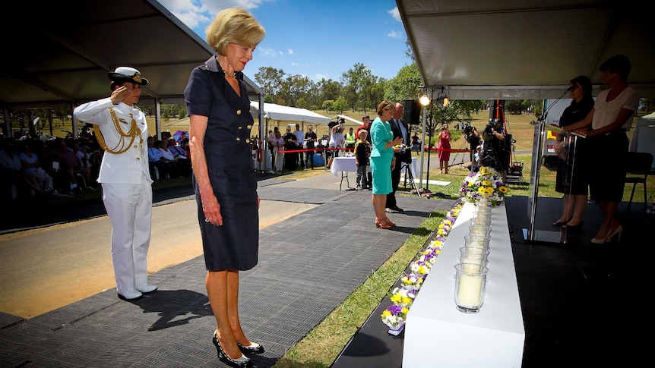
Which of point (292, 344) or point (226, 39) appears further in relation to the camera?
point (292, 344)

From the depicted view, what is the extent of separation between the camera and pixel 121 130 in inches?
123

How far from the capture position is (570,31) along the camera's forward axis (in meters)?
5.78

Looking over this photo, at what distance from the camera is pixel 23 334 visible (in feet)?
8.73

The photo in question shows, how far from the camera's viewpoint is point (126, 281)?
3.23 meters

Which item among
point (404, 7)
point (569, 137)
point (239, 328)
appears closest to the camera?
point (239, 328)

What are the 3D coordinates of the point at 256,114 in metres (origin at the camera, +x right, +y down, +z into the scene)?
(-2.84, -2.80, 14.94)

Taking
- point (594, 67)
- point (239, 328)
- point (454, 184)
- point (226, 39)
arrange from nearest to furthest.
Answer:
point (226, 39), point (239, 328), point (594, 67), point (454, 184)

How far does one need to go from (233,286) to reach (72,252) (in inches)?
145

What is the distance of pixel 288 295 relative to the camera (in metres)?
3.31

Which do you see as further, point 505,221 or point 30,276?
point 30,276

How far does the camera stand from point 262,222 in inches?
250

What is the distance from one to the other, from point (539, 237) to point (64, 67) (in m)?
14.1

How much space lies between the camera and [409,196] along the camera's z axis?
8.66 m

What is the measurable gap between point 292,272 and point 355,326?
1.26 m

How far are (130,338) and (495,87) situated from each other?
26.8 ft

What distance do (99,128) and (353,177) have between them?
407 inches

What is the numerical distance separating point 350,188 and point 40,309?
7.59 meters

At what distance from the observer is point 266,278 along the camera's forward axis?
3.70m

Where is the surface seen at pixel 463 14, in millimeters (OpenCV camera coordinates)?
(2025, -2516, 5543)

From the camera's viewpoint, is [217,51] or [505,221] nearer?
[217,51]

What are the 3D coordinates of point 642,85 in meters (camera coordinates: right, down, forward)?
(6.07, -1.90, 7.20)

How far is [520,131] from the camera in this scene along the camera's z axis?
4403 centimetres
